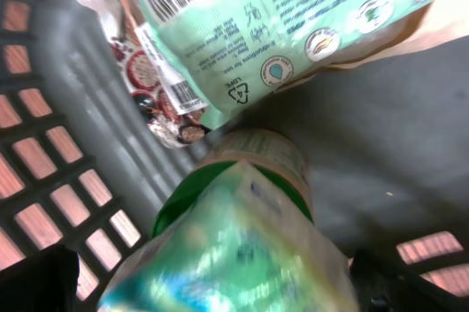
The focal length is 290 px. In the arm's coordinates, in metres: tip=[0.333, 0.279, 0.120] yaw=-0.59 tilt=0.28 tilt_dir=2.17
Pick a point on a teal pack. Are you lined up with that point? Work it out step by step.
Teal pack: at (240, 44)
Going straight down, the gripper lands at: (207, 261)
Error right in the image ≈ 0.000 m
Error up in the image ≈ 0.069 m
Image right, in the arm's axes = (cos(yaw), sin(yaw)) = (cos(-0.59), sin(-0.59)) = (0.831, -0.556)
Image up, in the arm's axes = (-sin(yaw), cos(yaw)) = (0.556, 0.831)
Move = error right × image right + error up × image up = 0.000 × (0.831, -0.556) + 0.069 × (0.556, 0.831) = (0.038, 0.057) m
Target = tip + move = (0.333, 0.279) + (0.038, 0.057) = (0.371, 0.336) m
Length of the move = √(0.038² + 0.057²) = 0.069 m
Lined up (within 0.02 m)? 0.069 ≥ 0.02, so no
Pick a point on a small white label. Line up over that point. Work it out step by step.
Small white label: at (187, 102)
Going straight down, the gripper lands at: (207, 261)
Error right in the image ≈ -0.033 m
Error up in the image ≈ 0.040 m
Image right, in the arm's axes = (cos(yaw), sin(yaw)) = (cos(-0.59), sin(-0.59)) = (0.831, -0.556)
Image up, in the arm's axes = (-sin(yaw), cos(yaw)) = (0.556, 0.831)
Move = error right × image right + error up × image up = -0.033 × (0.831, -0.556) + 0.040 × (0.556, 0.831) = (-0.005, 0.052) m
Target = tip + move = (0.333, 0.279) + (-0.005, 0.052) = (0.328, 0.331) m
Length of the move = √((-0.005)² + 0.052²) = 0.052 m
Lined up already (within 0.02 m)? 0.052 ≥ 0.02, so no
